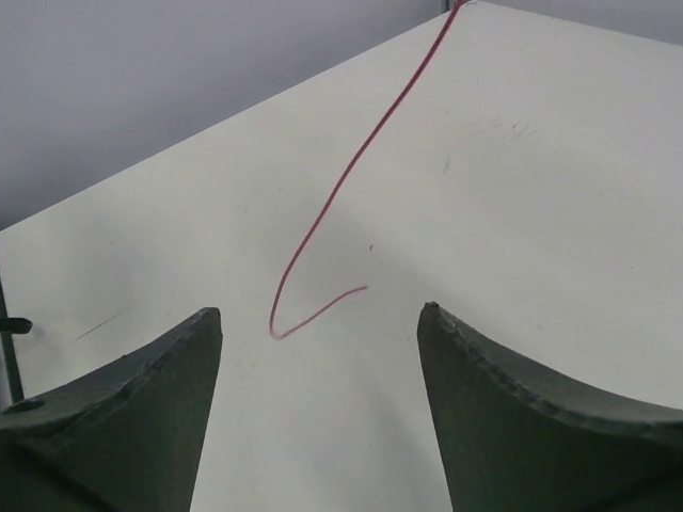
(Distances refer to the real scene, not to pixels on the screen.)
the point at (552, 319) / the point at (491, 328) distance: 0.039 m
the point at (272, 225) camera distance: 0.403 m
shallower of the point at (491, 328) and the point at (681, 116): the point at (491, 328)
the point at (272, 225) / the point at (681, 116) distance: 0.378 m
camera range to the point at (552, 319): 0.300 m
farther of the point at (523, 168) and the point at (408, 276): the point at (523, 168)
the point at (125, 235) depth (from camera): 0.425 m
dist the point at (408, 276) to the point at (125, 235): 0.268 m
